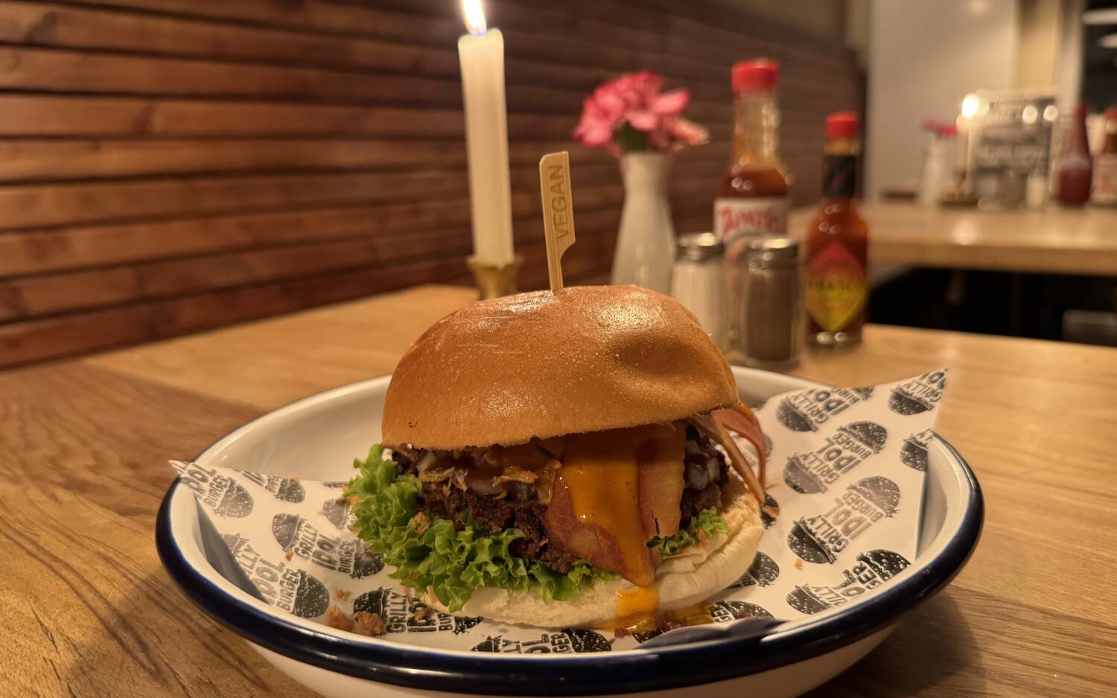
how far away is the bottom bun from the camera in this shot
Report lengths in m. Reply in plain English.
About 0.285 m.

gripper aperture needed for the wooden skewer pick (m)? Reply in plain English.
0.009 m or so.

I'm curious how wide the burger is. Report lengths in m. Reply in plain English.
About 0.121 m, judging by the image.

What's the depth to the wooden skewer pick (m)? Reply in plain English.
About 0.308 m.

Is the white ceramic vase located at (645, 223) nearer the camera than the burger, or is it the reverse? Reply in plain English.
That would be the burger.

Report the depth value at the wax paper liner. Report lengths in m. Reply in plain English.
The depth is 0.296 m.

